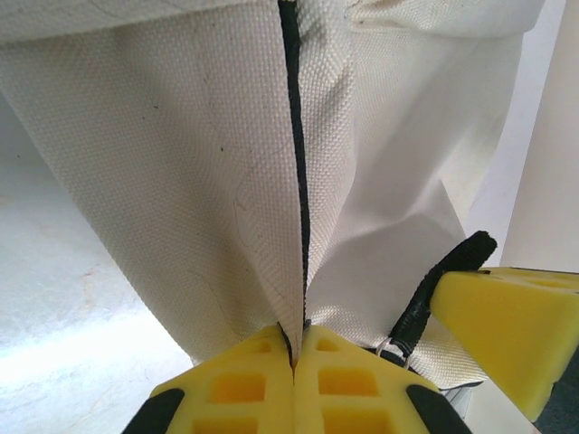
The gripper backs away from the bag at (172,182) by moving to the right.
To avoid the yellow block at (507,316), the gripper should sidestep left.
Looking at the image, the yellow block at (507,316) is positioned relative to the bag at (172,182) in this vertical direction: down.
